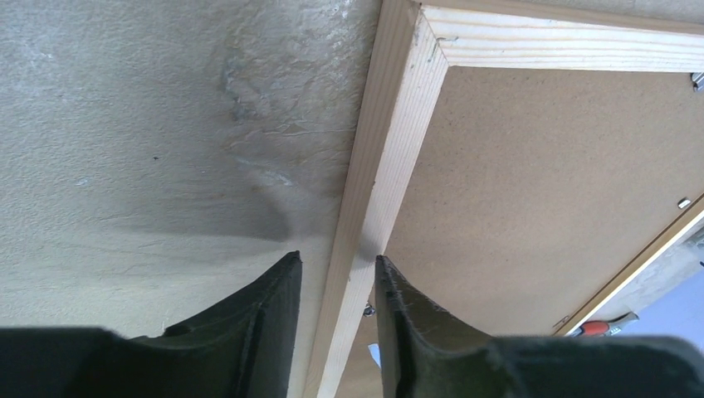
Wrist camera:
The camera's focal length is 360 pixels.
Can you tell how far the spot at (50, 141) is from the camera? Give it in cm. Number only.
9.2
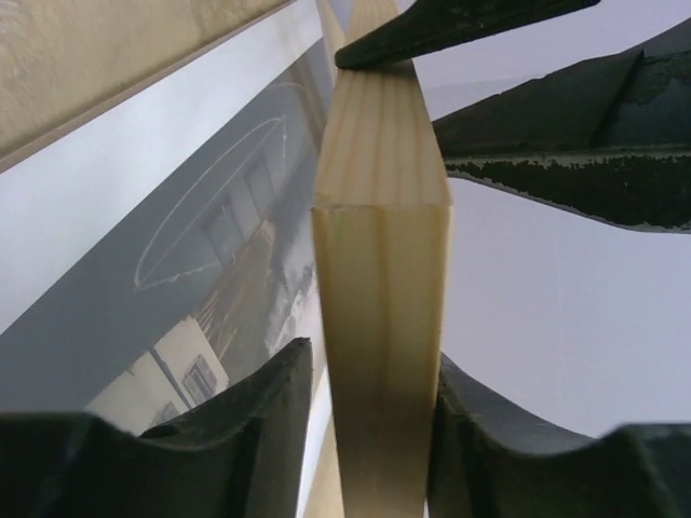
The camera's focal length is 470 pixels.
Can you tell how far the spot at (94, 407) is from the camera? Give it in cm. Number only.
17.5
